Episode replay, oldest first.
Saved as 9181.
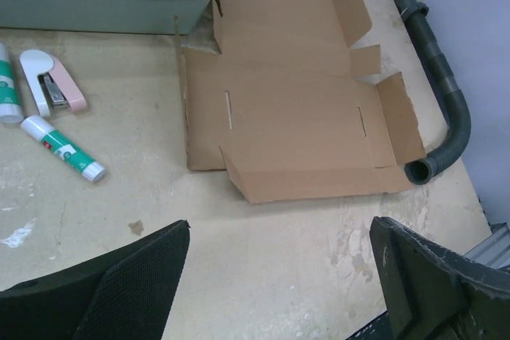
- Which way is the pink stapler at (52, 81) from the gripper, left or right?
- Left.
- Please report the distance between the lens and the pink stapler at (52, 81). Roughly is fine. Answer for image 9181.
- 12 inches.
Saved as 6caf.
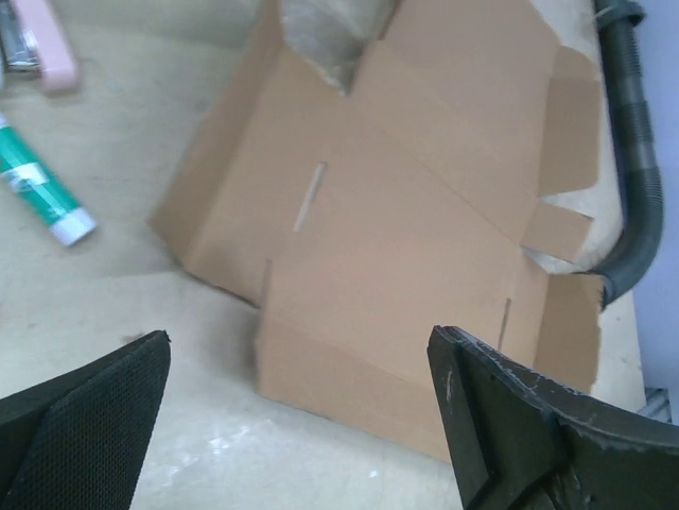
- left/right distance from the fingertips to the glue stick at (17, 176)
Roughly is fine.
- 6 inches left.
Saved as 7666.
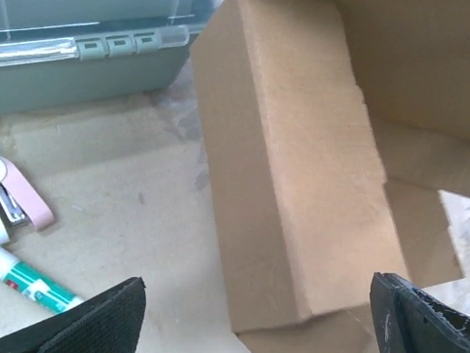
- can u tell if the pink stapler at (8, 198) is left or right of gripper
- Left.
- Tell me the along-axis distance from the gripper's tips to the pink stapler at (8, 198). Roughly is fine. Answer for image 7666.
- 5 inches.
